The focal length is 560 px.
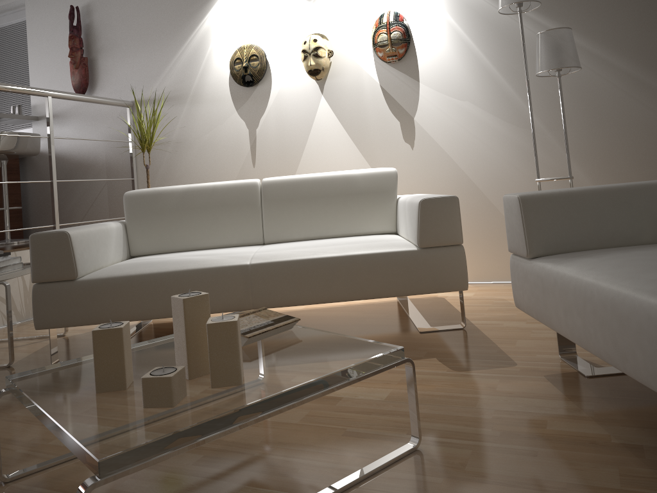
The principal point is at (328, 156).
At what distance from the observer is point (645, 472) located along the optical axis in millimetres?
1178

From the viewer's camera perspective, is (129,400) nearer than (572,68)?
Yes

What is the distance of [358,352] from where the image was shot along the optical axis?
136 centimetres

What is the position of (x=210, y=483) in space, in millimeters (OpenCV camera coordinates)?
(-271, 752, 1294)

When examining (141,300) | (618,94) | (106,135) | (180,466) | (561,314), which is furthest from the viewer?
(106,135)

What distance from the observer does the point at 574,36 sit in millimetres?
3200

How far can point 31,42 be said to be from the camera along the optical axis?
16.6ft

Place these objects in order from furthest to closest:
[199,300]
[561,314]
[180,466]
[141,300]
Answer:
[141,300] > [561,314] > [180,466] > [199,300]

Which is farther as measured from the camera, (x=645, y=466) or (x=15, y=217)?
(x=15, y=217)

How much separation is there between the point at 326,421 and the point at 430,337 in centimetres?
86

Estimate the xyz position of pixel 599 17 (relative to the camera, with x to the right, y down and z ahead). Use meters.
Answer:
(1.52, -0.78, 3.15)

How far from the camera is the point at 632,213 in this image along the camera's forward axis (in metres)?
1.77

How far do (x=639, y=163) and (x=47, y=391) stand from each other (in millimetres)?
2972

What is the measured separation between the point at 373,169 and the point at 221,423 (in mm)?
2063

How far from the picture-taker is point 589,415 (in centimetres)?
147

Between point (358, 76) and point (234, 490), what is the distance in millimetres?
2828

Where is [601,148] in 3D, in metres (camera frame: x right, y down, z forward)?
(1.52, -0.04, 3.13)

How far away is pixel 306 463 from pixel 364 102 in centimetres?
263

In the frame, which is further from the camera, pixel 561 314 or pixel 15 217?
pixel 15 217

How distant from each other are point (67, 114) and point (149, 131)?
153 cm

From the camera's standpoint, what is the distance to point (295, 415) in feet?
5.40

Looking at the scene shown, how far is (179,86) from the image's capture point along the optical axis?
171 inches

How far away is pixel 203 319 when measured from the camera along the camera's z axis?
4.25 feet
